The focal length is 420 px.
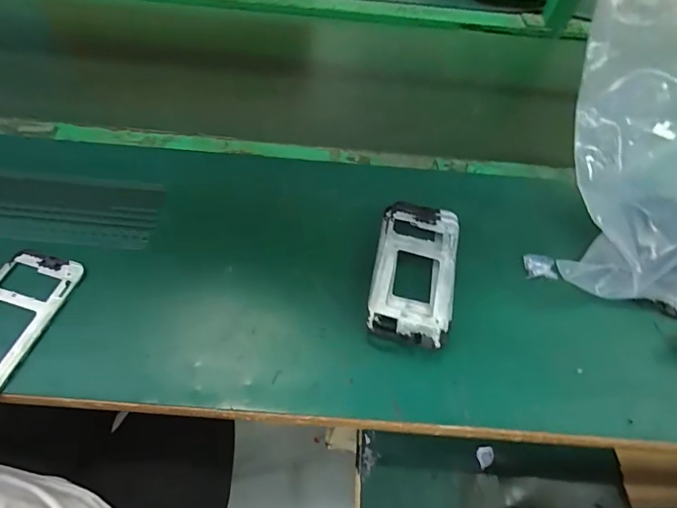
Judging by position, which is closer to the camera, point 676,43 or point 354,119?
point 676,43

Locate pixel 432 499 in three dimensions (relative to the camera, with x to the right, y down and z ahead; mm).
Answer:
(102, 268, 465)

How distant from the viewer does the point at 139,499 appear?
0.467 metres

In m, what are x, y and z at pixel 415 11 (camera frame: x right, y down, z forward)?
(0.141, -0.448, 0.785)

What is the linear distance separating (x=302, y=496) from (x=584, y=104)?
976 mm

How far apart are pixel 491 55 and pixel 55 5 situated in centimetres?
80.9

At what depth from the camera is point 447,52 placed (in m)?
0.807

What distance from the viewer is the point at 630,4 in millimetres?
332

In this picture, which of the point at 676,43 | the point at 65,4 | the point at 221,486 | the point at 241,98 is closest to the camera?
the point at 676,43

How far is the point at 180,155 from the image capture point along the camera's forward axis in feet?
1.692

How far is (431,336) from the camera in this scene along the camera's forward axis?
395 mm

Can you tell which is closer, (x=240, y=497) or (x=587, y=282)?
(x=587, y=282)

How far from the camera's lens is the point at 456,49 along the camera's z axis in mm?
803

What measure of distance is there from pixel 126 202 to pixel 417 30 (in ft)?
2.038

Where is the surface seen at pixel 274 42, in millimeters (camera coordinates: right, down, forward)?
(-125, -407, 801)

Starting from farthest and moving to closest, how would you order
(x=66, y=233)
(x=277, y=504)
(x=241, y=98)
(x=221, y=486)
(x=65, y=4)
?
(x=277, y=504)
(x=65, y=4)
(x=241, y=98)
(x=221, y=486)
(x=66, y=233)

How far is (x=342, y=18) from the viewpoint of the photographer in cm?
76.9

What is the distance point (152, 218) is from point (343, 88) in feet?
1.229

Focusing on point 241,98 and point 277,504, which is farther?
point 277,504

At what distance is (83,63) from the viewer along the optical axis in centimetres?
62.7

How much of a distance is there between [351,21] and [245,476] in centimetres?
101.9

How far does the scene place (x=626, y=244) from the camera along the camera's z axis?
41.8 cm

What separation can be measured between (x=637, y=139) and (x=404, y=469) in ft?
1.318
